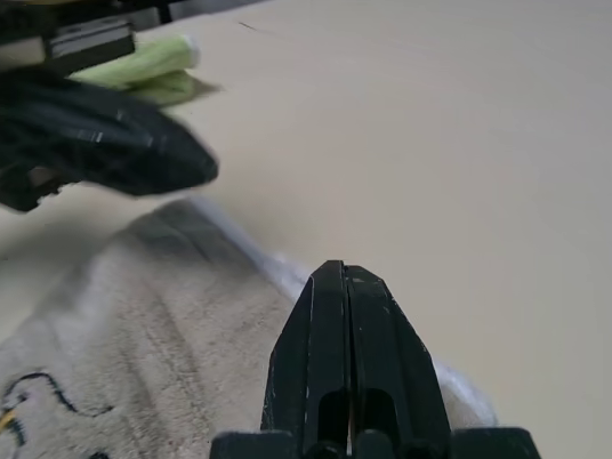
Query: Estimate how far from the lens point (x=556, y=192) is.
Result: 0.286 m
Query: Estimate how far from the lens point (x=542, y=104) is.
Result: 0.395 m
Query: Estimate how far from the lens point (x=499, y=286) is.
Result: 0.222 m
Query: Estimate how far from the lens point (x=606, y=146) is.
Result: 0.332 m
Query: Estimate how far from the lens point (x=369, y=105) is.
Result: 0.403 m
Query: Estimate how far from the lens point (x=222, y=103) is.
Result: 0.418 m
